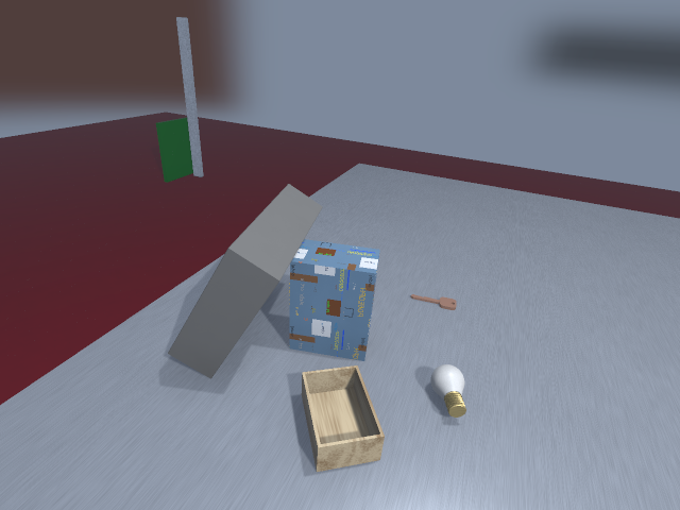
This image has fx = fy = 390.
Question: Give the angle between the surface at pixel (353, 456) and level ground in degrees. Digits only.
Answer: 90

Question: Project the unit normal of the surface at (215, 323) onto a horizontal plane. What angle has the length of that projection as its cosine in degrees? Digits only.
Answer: 0

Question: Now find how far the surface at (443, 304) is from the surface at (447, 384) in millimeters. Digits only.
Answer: 141

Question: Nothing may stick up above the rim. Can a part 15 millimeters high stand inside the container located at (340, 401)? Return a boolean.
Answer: True

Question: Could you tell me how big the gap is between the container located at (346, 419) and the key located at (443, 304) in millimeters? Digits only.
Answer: 154

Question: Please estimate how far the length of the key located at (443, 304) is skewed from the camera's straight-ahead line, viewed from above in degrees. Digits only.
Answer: 77

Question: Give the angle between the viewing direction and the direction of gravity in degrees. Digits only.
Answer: 62

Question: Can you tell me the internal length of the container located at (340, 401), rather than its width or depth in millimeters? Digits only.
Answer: 62

